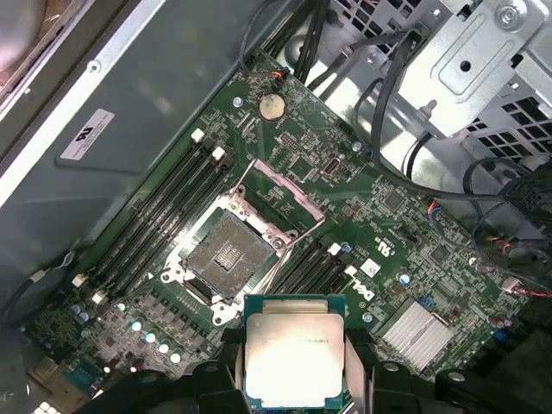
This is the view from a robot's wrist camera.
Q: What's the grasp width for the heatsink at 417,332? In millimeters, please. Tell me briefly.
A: Edge to edge, the heatsink at 417,332 spans 44 millimeters.
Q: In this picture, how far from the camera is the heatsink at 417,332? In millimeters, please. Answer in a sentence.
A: The z-distance from the camera to the heatsink at 417,332 is 277 millimeters.
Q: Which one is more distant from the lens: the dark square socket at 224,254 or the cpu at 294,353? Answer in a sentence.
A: Out of the dark square socket at 224,254 and the cpu at 294,353, the one further from the camera is the dark square socket.
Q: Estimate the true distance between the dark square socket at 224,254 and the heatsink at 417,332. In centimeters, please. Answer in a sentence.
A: The heatsink at 417,332 lies at a distance from the dark square socket at 224,254 of about 17.0 centimeters.
